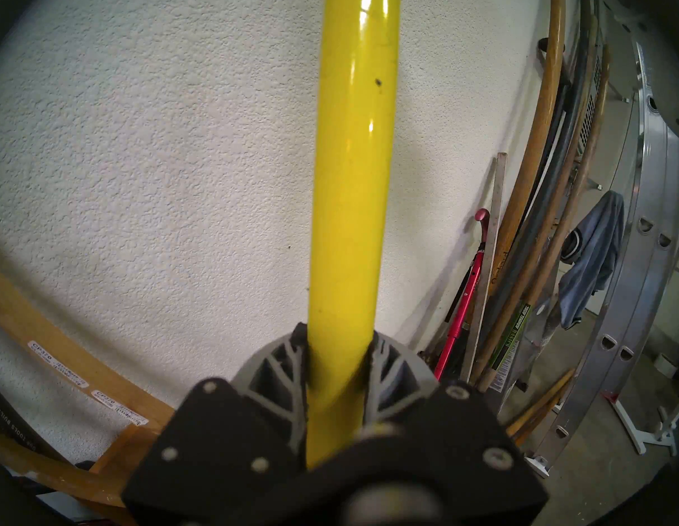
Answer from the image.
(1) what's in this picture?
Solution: A gripper holds a glossy yellow pole in front of a textured white wall, with long-handled tools and a metal ladder off to the right.
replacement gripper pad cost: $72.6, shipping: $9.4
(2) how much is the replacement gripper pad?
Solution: $72.6
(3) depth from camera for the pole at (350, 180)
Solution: 9.6 cm
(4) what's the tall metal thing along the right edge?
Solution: a ladder
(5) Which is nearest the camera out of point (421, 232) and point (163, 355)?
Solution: point (163, 355)
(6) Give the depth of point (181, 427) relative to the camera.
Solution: 6.1 cm
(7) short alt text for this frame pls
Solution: Gripper grasping a yellow pole
